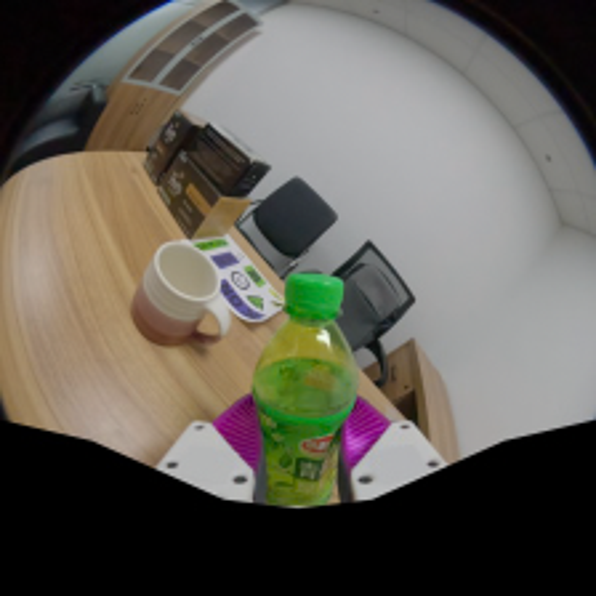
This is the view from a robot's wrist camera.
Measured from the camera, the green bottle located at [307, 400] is 9.0 cm away.
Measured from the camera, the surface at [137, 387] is 16.3 cm away.
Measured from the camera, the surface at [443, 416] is 79.9 cm away.
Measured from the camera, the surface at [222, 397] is 22.9 cm away.
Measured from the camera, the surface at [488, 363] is 102.8 cm away.
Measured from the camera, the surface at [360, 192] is 138.3 cm away.
